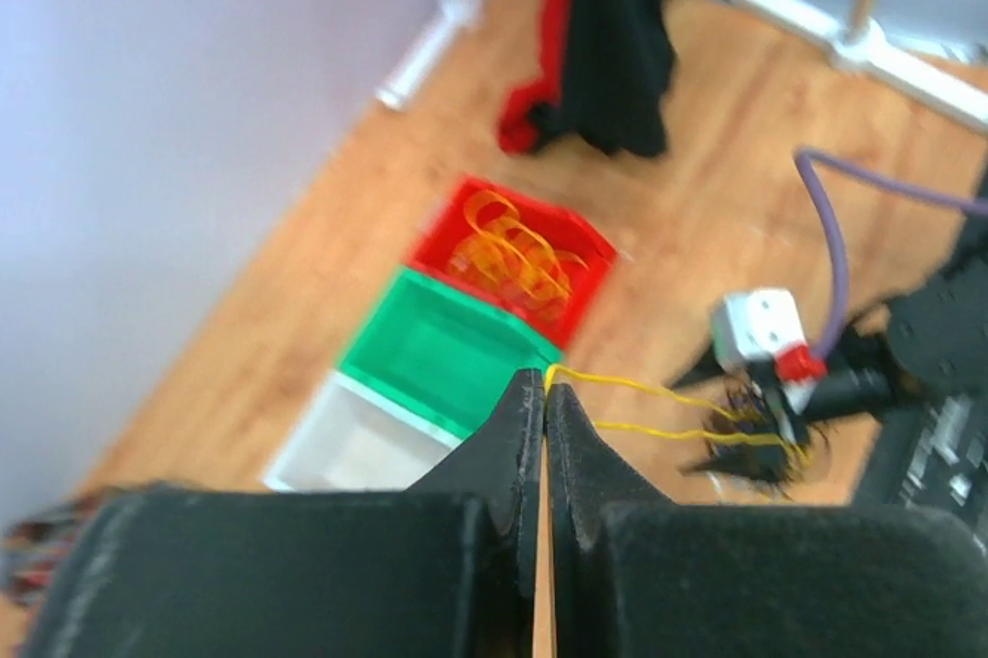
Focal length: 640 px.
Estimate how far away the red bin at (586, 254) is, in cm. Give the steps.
Real span ≈ 18.3 cm
Edges: (440, 212), (595, 295)
Span in pixels = √((595 − 440)² + (295 − 212)²) = 176 px
Distance = focal length × real span / span in pixels = 640 × 18.3 / 176 = 66.5 cm
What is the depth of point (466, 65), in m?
0.851
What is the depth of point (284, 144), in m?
0.760
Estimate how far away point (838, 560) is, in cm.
3.3
